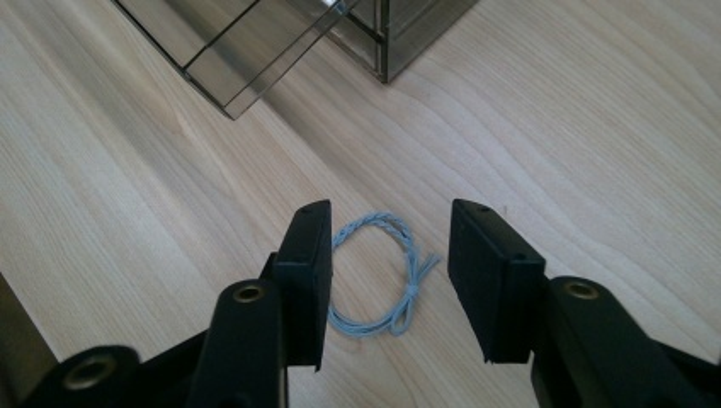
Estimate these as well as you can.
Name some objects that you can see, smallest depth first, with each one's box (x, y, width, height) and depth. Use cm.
1. glass box: [114, 0, 362, 119]; 11.7 cm
2. blue string bracelet: [328, 212, 112, 126]; 18.2 cm

